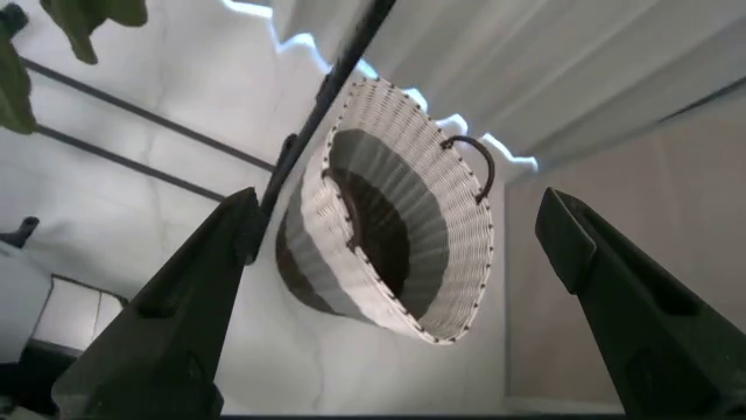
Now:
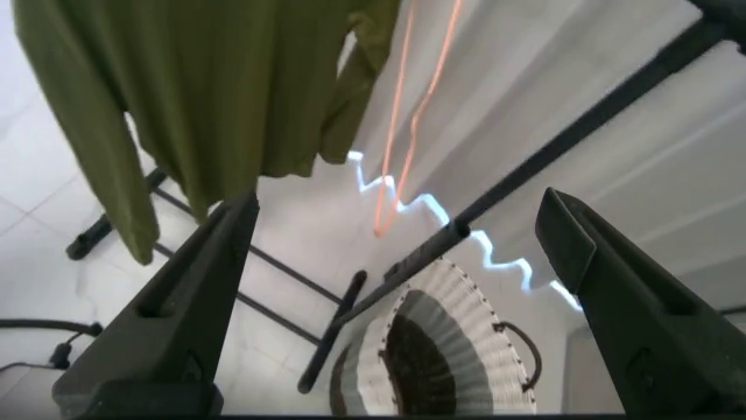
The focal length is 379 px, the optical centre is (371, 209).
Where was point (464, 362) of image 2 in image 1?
[413, 200]
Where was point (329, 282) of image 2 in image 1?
[258, 152]
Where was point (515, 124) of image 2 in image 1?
out of view
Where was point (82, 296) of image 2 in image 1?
out of view
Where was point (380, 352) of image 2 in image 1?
[324, 173]
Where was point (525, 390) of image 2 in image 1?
[479, 201]
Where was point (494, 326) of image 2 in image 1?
[442, 144]
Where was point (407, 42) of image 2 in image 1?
out of view
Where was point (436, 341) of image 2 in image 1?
[382, 188]
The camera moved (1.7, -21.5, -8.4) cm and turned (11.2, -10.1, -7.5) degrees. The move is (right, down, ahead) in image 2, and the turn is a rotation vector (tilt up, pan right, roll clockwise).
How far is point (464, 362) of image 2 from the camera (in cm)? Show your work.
Match in image 1: (413, 200)
Lens distortion: small
Corrected for the turn = (413, 200) rotated by (-11.2, 10.1, 7.5) degrees = (480, 286)
Disparity in y = 286 - 362 = -76 px
Pixels from centre = 286 - 209 = 77 px
Depth = (focal length × move down - pixels from centre × move ahead) / disparity = (379 × (-21.5) - 77 × (-8.4)) / (-76) = (-8148.5 - (-646.8)) / (-76) = -7501.7 / (-76) = 98.7 cm
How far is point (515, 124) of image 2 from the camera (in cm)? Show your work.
Match in image 1: out of view, so can't triangulate
Depth by eye ≈ 104.1 cm
